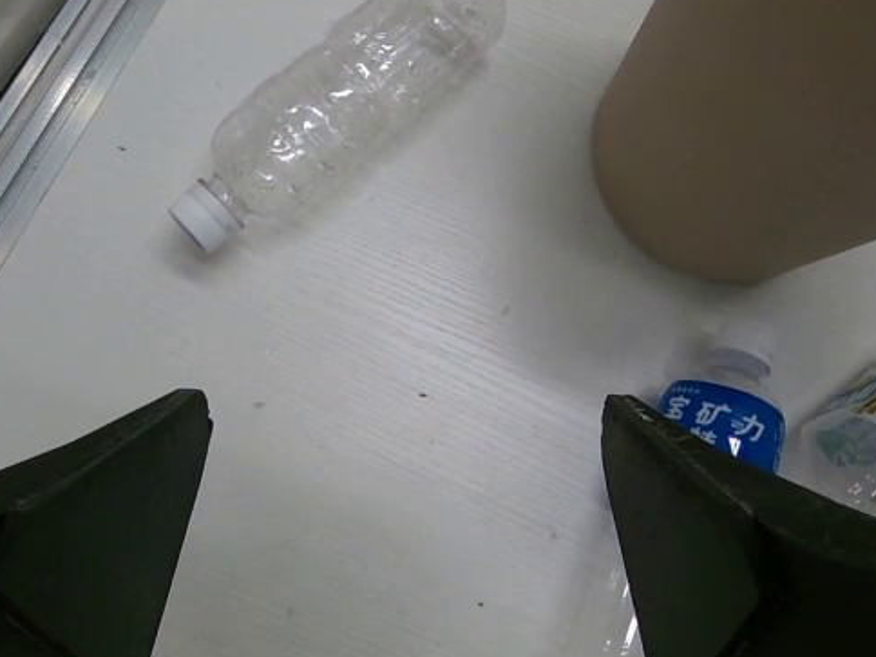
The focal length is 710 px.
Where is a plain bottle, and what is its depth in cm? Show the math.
Location: (308, 123)
Endpoints: (300, 56), (375, 149)
Span in the image = sqrt((375 - 300)^2 + (149 - 56)^2) = 119 px
True span ≈ 6.1 cm
Distance = focal length * true span / span in the image = 710 * 6.1 / 119 = 36.4 cm
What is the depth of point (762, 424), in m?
0.346
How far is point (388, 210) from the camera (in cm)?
40.3
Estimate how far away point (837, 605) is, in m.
0.063
